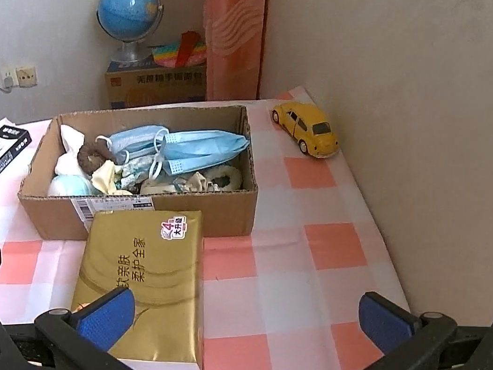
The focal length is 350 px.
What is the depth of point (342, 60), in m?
0.421
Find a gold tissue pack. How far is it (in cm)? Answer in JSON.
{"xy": [143, 279], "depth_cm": 23.9}
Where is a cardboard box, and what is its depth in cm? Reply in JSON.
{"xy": [213, 214], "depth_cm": 31.4}
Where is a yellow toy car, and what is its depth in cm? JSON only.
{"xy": [309, 129], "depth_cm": 42.7}
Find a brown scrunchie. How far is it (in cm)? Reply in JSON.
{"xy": [94, 157], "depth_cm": 35.3}
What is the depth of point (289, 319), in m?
0.288
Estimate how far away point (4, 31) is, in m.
0.956
